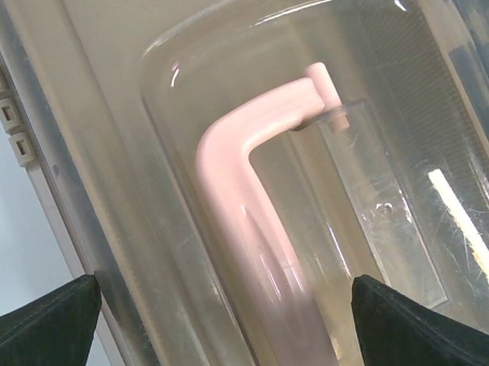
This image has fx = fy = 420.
if the hand moves 0.8 inches straight ahead, does it still fall short of the pink handle at pixel x=243, y=208
Write 1 for yes and 0 for no. Answer: 0
